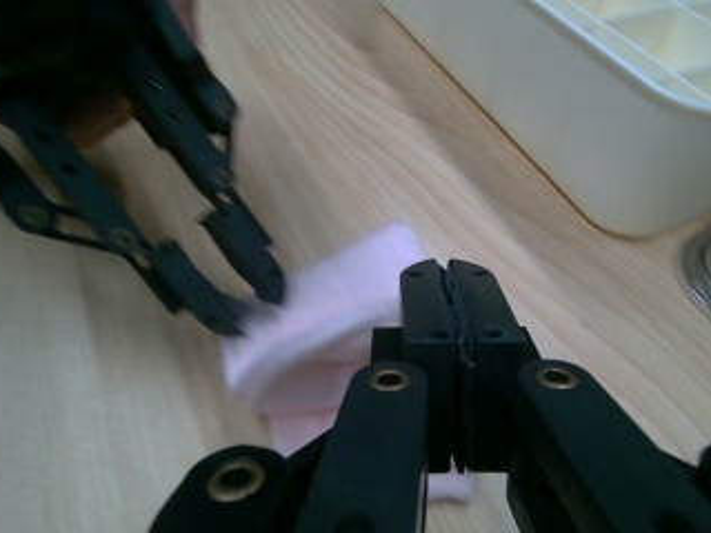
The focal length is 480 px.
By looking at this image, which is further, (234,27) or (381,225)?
(234,27)

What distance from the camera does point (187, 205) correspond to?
239 millimetres

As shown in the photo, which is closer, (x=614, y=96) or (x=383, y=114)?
(x=614, y=96)

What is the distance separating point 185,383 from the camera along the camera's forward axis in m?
0.182

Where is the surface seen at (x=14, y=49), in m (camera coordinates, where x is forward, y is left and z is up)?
(0.138, 0.091, 0.058)

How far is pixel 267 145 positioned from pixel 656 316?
8.21 inches

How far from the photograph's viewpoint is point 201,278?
0.161 metres

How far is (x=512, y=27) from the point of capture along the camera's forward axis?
0.742 ft

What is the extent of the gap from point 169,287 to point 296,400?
0.057 meters

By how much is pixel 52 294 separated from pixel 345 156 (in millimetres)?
147

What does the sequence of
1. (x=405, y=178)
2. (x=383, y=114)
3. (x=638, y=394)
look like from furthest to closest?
(x=383, y=114) → (x=405, y=178) → (x=638, y=394)

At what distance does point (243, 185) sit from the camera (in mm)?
247

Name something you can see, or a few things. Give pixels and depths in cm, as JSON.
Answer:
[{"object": "cloth", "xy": [334, 300], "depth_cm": 17.4}]

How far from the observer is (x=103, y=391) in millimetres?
181

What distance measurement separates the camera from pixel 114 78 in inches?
6.35

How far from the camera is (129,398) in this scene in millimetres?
179

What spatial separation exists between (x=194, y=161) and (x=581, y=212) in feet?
0.590

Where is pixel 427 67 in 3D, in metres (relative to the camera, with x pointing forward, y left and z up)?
(0.315, -0.048, 0.131)
